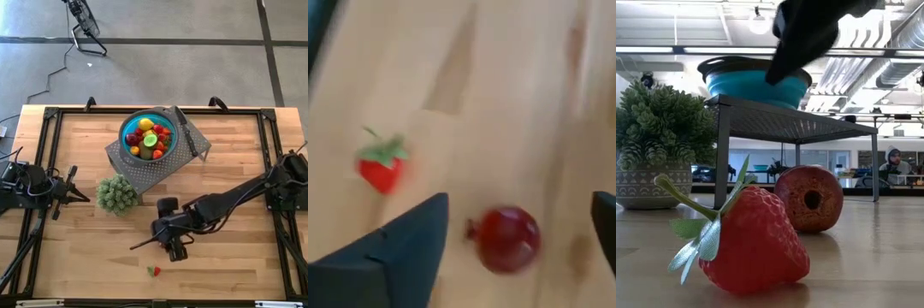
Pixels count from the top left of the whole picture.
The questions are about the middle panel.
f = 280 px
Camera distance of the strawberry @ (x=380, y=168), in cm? 19.6cm.
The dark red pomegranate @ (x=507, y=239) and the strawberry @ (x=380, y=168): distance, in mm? 102mm.
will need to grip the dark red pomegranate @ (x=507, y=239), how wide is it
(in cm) 4.4cm.
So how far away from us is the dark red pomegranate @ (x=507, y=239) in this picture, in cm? 17.7cm.
